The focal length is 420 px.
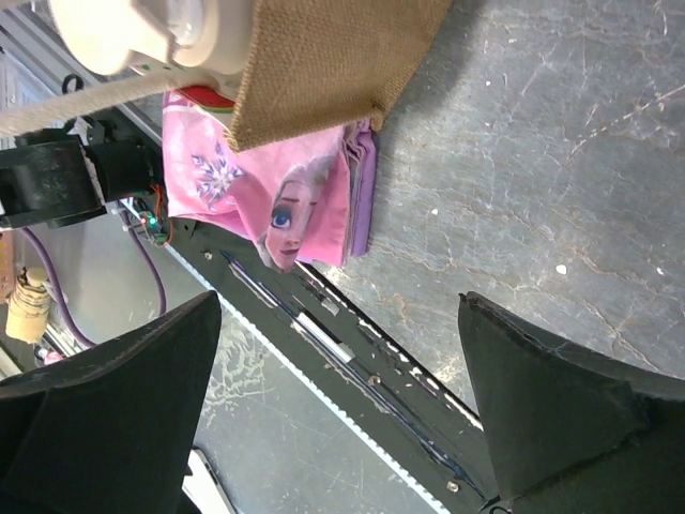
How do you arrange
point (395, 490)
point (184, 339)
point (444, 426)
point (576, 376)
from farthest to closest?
point (395, 490)
point (444, 426)
point (184, 339)
point (576, 376)

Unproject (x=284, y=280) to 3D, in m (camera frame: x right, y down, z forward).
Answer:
(-0.060, 0.022, 0.433)

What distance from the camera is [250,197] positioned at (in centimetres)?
32.1

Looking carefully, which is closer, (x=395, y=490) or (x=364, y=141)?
(x=364, y=141)

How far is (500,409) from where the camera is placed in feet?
0.363

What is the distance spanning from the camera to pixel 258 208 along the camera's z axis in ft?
1.032

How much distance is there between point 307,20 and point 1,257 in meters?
0.748

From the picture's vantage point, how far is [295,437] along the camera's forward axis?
20.09 inches

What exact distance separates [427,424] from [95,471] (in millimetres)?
368

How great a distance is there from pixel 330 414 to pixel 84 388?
0.422 m

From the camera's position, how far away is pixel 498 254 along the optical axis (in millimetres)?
308

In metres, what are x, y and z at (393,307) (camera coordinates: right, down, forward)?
(0.046, 0.044, 0.375)

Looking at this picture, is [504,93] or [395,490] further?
[395,490]

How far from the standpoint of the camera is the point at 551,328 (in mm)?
306

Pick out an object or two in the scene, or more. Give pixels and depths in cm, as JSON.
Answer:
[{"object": "bag", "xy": [321, 64], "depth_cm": 21.3}]

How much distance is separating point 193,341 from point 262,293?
0.335m

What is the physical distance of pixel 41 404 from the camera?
0.061 m

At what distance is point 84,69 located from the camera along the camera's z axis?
48.2cm
